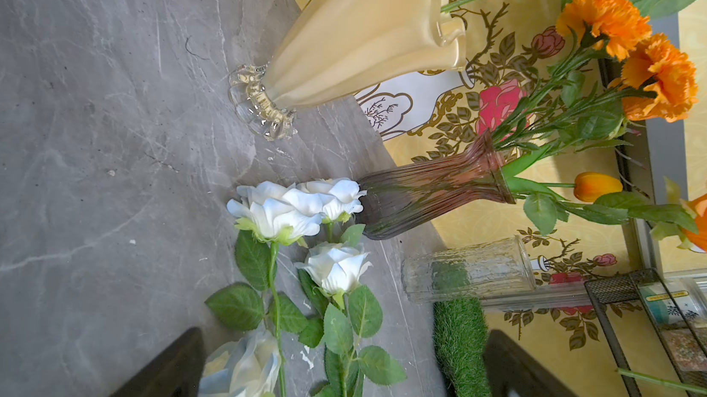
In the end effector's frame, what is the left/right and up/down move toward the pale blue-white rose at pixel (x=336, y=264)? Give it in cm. 0.4 left; 11.6 down
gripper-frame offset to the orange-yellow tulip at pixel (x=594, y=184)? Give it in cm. 30.1 right; 6.6 down; 23.7 forward
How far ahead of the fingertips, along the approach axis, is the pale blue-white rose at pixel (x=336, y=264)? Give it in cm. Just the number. 16.7
